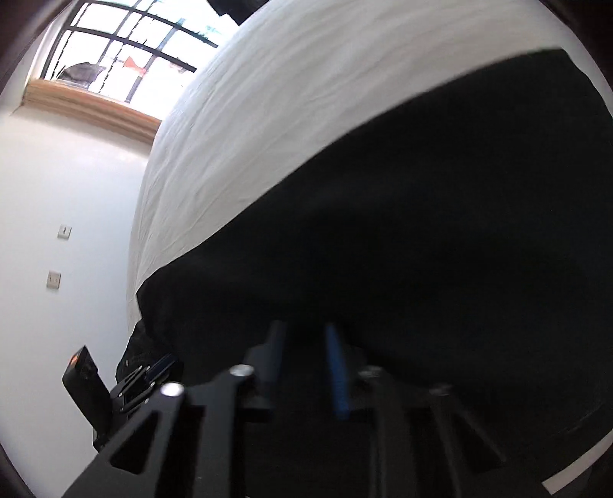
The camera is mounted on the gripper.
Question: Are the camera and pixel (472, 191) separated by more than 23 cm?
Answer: Nope.

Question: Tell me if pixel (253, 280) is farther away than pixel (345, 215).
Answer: Yep.

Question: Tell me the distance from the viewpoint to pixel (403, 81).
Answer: ~13 cm.

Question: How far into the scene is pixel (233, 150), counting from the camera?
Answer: ~25 cm.

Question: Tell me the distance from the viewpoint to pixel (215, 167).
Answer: ~27 cm.

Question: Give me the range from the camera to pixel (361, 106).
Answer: ~14 cm.

